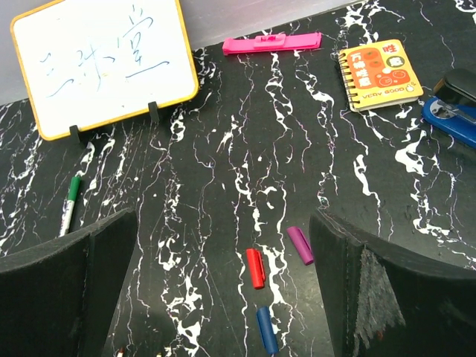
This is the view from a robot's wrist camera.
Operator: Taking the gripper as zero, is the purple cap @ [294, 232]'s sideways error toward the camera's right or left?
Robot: right
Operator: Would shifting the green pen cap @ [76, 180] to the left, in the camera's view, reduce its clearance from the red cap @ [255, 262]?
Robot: no
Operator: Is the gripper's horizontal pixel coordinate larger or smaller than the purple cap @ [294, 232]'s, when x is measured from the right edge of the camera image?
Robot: larger
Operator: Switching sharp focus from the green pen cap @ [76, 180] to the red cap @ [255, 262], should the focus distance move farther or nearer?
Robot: nearer
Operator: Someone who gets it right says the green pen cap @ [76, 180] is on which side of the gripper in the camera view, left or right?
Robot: left
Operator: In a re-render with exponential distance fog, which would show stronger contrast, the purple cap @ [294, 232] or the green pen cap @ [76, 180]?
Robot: the purple cap
